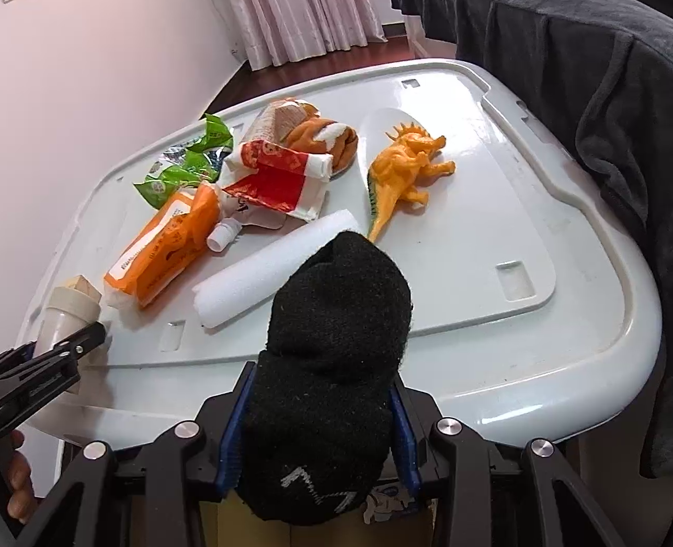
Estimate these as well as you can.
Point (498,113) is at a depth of 257 mm.
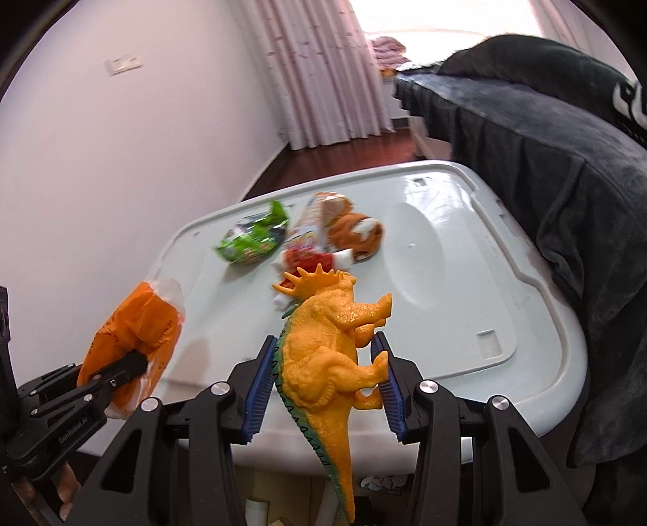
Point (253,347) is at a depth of 245 mm.
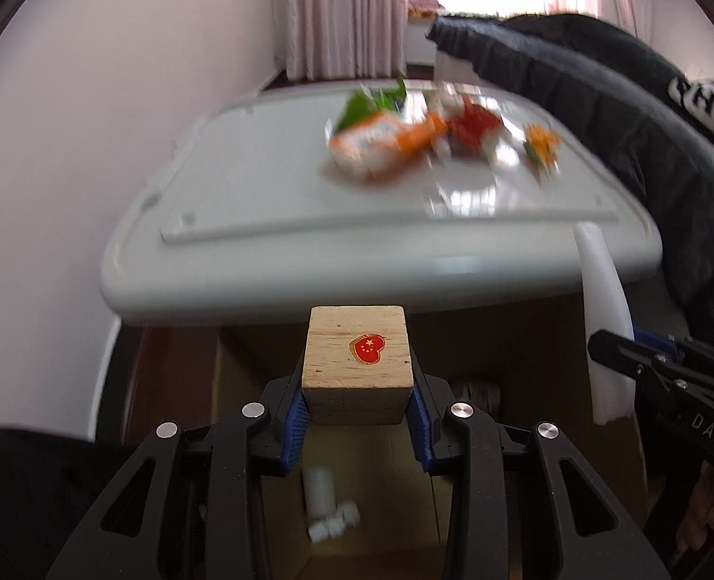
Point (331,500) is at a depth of 359 mm.
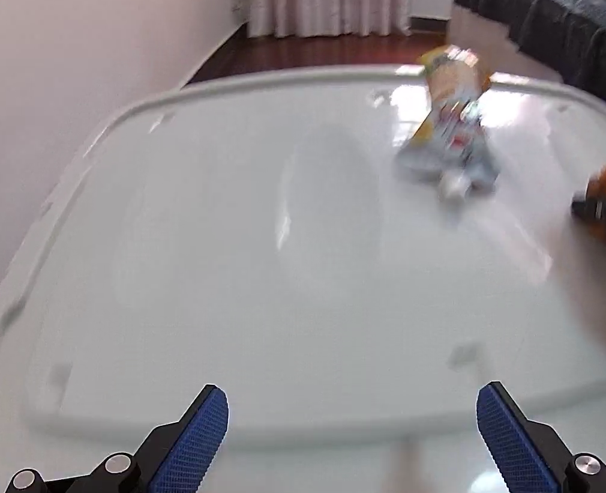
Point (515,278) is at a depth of 186 mm.
